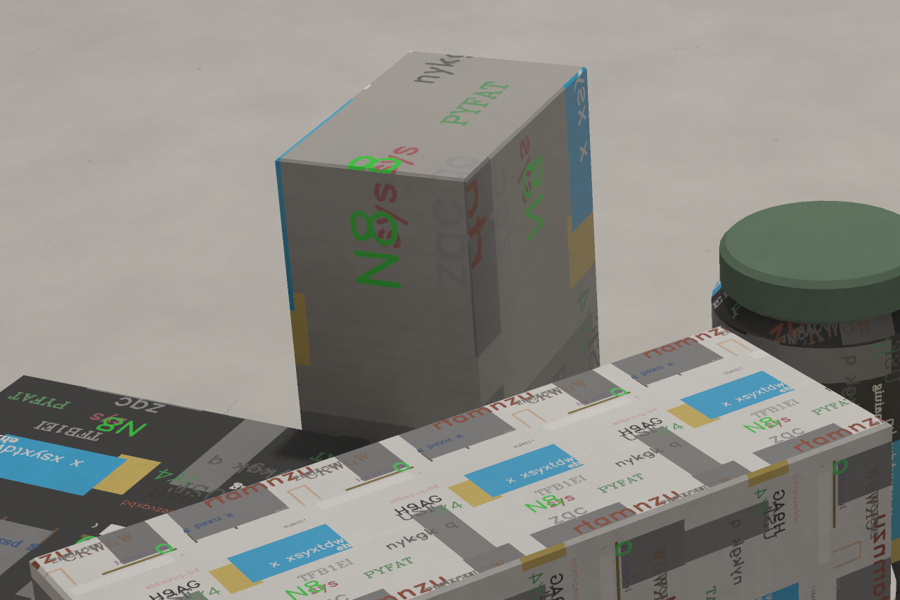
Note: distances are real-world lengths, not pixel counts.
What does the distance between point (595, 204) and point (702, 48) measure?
20.5 centimetres

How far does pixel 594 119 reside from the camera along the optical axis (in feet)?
4.135

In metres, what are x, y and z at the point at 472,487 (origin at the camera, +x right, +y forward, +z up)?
(0.004, 0.513, -0.037)

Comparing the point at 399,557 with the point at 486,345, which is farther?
the point at 486,345

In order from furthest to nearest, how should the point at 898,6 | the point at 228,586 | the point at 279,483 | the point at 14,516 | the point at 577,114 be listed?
the point at 898,6, the point at 577,114, the point at 14,516, the point at 279,483, the point at 228,586

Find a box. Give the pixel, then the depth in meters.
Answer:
(440, 244), 0.774 meters

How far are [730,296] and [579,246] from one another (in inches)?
2.33

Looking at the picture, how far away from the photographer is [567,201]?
840mm

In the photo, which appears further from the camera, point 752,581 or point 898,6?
point 898,6

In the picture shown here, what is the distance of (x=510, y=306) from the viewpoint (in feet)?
2.643

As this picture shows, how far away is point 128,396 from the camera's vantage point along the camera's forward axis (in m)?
0.852

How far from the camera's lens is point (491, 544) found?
1.617ft

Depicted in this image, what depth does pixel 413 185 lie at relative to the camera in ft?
2.525

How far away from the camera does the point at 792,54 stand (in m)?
1.325

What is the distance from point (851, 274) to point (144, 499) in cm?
22.8

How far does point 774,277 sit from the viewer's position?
0.804 meters

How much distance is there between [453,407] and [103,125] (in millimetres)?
542

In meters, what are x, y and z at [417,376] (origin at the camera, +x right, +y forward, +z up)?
(-0.010, 0.798, -0.024)
